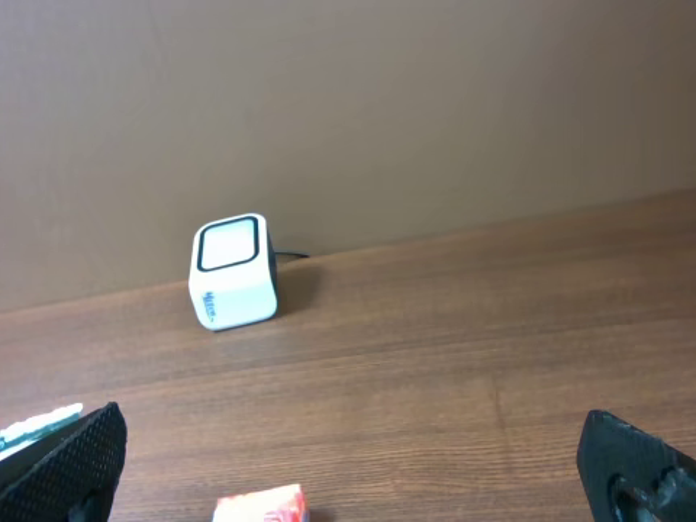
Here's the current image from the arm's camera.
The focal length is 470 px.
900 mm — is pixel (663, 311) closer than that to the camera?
Yep.
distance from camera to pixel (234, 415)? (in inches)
~15.4 in.
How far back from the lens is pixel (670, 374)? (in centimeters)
~32.8 cm.
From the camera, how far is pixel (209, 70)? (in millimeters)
~549 mm.
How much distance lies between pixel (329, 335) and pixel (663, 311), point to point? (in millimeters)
~295 mm.
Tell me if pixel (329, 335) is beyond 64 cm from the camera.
Nope.
